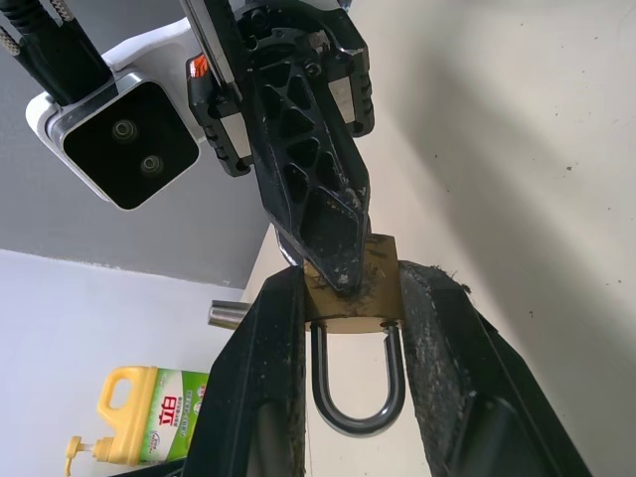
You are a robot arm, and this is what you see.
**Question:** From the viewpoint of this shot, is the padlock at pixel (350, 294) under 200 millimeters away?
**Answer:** yep

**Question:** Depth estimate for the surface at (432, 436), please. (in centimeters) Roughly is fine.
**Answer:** 7

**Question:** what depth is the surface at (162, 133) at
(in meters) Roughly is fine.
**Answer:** 0.15

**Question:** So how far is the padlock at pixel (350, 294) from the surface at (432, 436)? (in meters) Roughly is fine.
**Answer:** 0.03

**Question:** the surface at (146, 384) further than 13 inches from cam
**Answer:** yep

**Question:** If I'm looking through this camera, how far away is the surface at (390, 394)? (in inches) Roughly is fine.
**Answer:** 4

